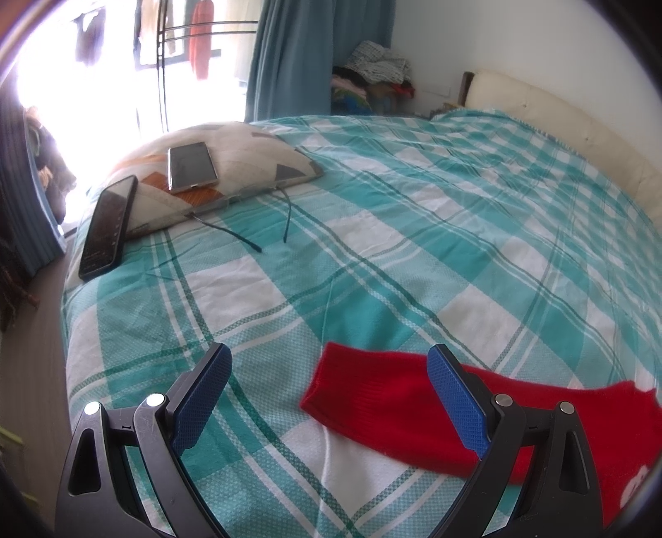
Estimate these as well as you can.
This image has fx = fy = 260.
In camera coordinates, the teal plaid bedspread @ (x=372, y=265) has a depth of 0.265 m.
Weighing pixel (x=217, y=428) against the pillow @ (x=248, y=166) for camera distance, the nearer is pixel (x=217, y=428).
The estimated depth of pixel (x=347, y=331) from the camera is 0.209 m.
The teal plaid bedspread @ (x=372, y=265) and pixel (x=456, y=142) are 0.948 m apart.
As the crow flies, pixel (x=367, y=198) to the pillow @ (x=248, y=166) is 0.193 m.
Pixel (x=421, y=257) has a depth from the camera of 0.279 m.
